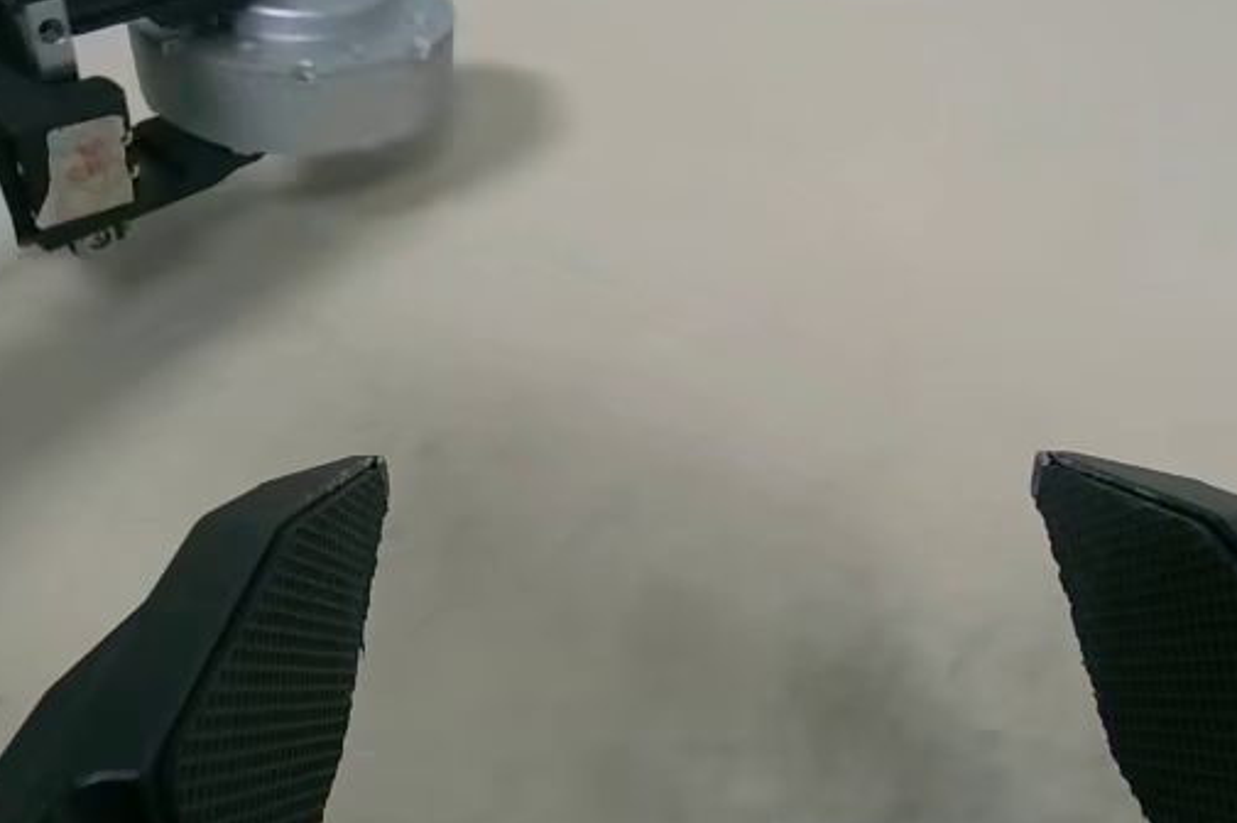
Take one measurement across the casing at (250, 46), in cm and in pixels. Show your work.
Actual span ≈ 8.2 cm
Edges: (131, 46), (451, 46)
Span in pixels = 451 - 131 = 320 px
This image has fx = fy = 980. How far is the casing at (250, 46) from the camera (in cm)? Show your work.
Depth = focal length * actual span / span in pixels = 980 * 8.2 / 320 = 25.1 cm
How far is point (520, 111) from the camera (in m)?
0.324
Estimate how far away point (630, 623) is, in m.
0.176
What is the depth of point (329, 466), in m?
0.096
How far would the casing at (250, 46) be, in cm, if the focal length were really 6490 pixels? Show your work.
Depth = focal length * actual span / span in pixels = 6490 * 8.2 / 320 = 166.3 cm
